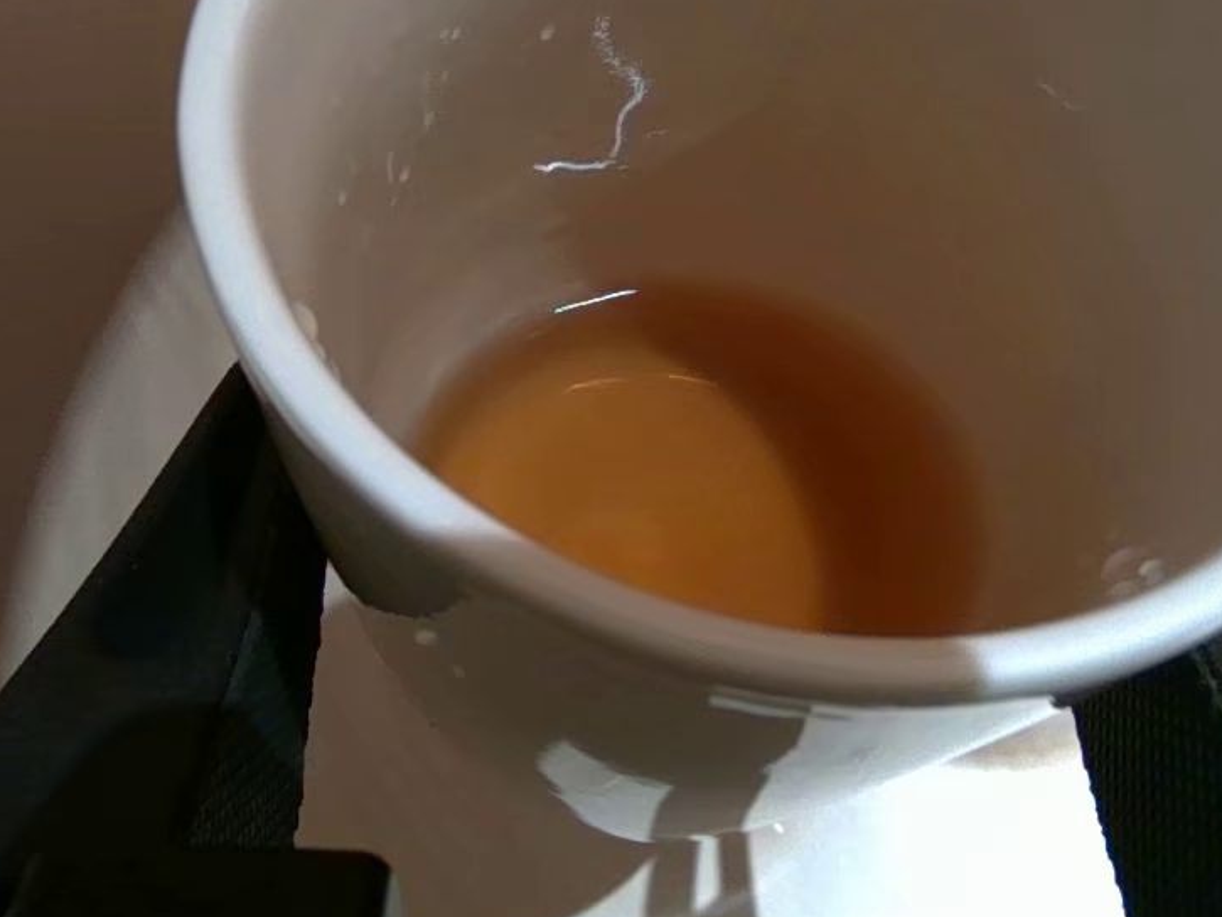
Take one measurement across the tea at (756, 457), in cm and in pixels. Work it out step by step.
Real span ≈ 7.7 cm
Opposite edges: (453, 382), (980, 513)
Span in the image = √((980 − 453)² + (513 − 382)²) = 543 px
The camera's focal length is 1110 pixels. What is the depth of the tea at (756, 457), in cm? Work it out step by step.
Depth = focal length × real span ÷ span in the image = 1110 × 7.7 ÷ 543 = 15.7 cm
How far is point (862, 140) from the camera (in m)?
0.145
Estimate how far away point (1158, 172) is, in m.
0.114
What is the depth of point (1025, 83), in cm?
12.7
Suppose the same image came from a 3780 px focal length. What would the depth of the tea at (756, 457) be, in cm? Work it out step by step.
Depth = focal length × real span ÷ span in the image = 3780 × 7.7 ÷ 543 = 53.6 cm
